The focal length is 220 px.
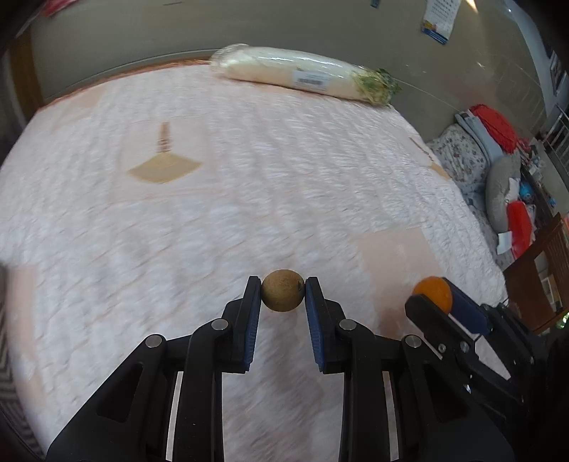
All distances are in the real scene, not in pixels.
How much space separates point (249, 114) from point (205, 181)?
0.412ft

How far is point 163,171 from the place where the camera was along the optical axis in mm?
179

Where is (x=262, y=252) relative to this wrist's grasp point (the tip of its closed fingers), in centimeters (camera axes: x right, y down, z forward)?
(-1.3, -2.0, 3.0)

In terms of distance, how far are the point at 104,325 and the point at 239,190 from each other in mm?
156

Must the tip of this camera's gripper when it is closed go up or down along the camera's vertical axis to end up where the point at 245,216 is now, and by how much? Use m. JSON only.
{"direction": "up", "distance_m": 0.047}

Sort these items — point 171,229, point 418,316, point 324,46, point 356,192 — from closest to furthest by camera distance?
point 418,316
point 171,229
point 356,192
point 324,46

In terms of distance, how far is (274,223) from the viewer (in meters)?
0.175

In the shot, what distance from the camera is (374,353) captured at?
0.198ft

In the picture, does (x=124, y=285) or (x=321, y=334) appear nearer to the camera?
(x=321, y=334)

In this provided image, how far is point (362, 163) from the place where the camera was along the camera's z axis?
24.0 cm

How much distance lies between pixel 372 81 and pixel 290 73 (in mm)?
143

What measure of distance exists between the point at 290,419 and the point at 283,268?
10.9cm

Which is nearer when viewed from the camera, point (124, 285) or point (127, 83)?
point (124, 285)

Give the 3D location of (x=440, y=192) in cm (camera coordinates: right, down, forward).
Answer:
(22.6, -5.6, 24.9)

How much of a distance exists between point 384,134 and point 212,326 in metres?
0.343

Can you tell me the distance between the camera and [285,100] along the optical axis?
0.281 m

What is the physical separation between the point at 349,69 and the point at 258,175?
0.862 ft

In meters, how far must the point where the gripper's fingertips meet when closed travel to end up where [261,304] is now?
0.021

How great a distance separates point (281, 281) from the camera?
113 mm

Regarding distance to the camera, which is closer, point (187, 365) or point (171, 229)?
point (187, 365)

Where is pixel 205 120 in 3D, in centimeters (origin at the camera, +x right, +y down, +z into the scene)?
(-9.1, -13.4, 22.8)

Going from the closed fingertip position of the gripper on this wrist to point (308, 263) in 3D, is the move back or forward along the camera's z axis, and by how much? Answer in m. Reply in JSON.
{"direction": "forward", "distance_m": 0.032}

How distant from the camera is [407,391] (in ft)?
0.153

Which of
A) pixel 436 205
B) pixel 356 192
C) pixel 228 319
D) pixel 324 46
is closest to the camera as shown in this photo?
pixel 228 319

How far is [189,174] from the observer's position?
0.183 m

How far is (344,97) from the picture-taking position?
31.5cm

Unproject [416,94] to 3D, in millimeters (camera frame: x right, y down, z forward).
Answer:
(595, -607, 688)
